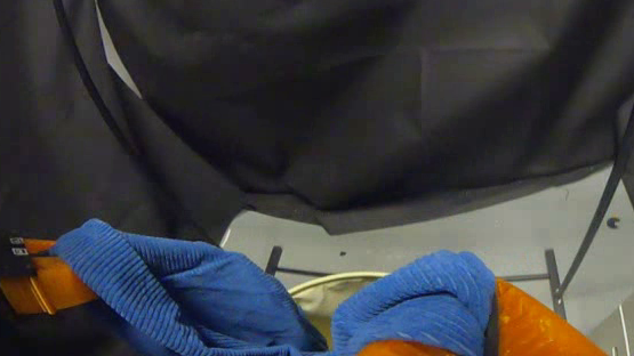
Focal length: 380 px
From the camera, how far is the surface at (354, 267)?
I'd say 1.004m.
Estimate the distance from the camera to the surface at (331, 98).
Somewhere near 0.912m.
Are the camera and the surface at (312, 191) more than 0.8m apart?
Yes
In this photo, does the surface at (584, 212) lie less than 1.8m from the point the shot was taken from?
Yes
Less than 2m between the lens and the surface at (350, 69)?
Yes
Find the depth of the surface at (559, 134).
Estimated at 0.829m.
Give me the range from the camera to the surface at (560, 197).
I'd say 0.905m.
